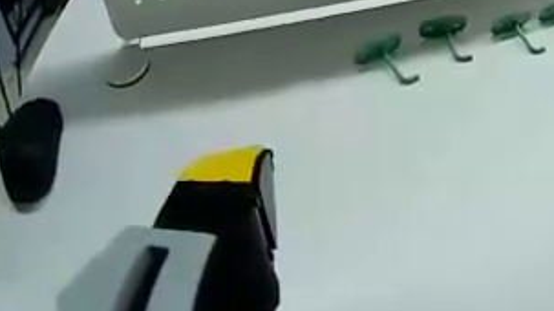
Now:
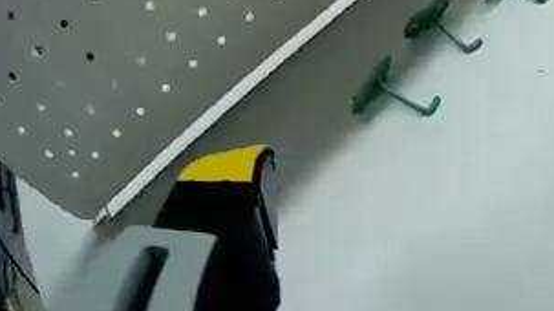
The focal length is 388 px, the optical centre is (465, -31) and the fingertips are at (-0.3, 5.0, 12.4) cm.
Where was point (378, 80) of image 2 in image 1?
[383, 49]
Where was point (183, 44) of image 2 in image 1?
out of view
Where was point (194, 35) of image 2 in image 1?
out of view
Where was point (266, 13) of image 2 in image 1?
out of view
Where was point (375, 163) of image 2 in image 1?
[351, 96]
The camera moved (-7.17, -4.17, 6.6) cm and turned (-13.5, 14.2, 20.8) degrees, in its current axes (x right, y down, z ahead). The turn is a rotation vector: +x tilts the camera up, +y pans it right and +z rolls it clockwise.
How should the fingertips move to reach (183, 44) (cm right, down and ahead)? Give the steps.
Same point in image 1: out of view, so can't triangulate
Estimated depth ≈ 18.9 cm
Right of the camera ≈ -17.4 cm
Down from the camera ≈ 4.6 cm
Offset = (right, down, depth) − fingertips = (-17.4, 4.6, 18.9) − (-0.3, 5.0, 12.4) = (-17.1, -0.4, 6.5) cm
Between the fingers? no
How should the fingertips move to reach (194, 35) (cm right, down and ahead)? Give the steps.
Same point in image 1: out of view, so can't triangulate
Estimated depth ≈ 19.6 cm
Right of the camera ≈ -16.9 cm
Down from the camera ≈ 4.1 cm
Offset = (right, down, depth) − fingertips = (-16.9, 4.1, 19.6) − (-0.3, 5.0, 12.4) = (-16.6, -0.9, 7.2) cm
Between the fingers? no
